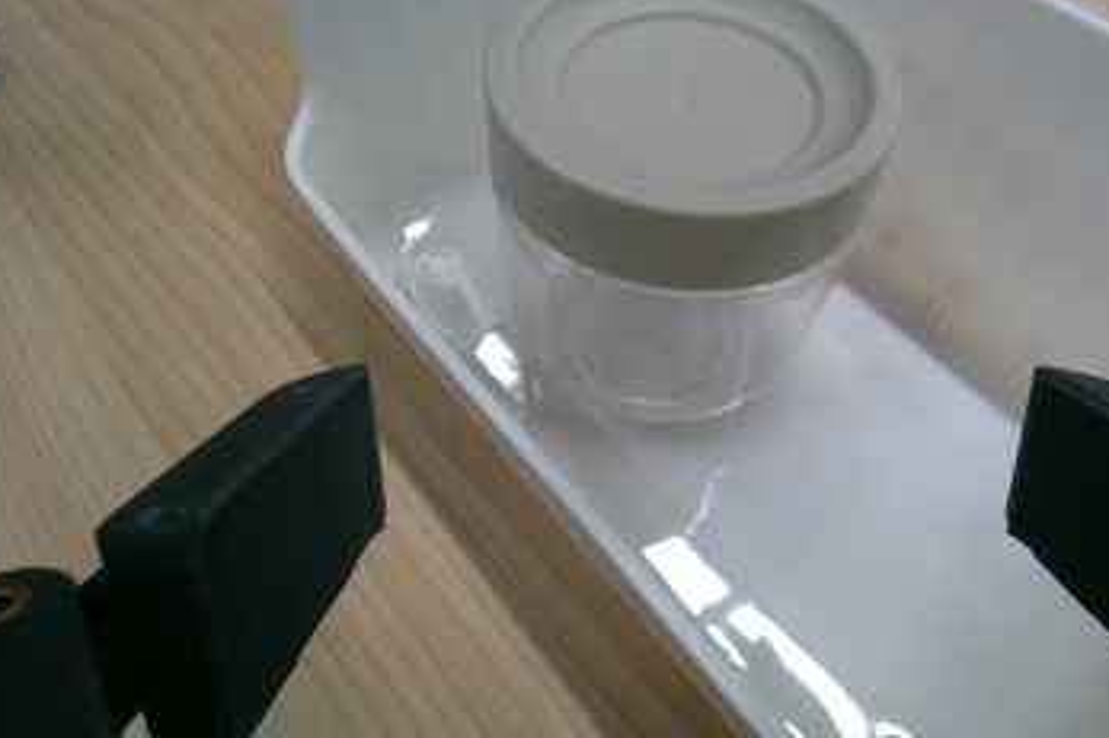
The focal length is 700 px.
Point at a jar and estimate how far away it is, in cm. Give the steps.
Location: (695, 94)
Edge pixels: (500, 198), (867, 198)
Size in pixels = 867 - 500 = 367 px
Physical size: about 6.6 cm
Distance from the camera = focal length * physical size / size in pixels = 700 * 6.6 / 367 = 12.6 cm
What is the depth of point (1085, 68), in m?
0.152
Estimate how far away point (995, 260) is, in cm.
18.6
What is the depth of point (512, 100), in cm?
12.3
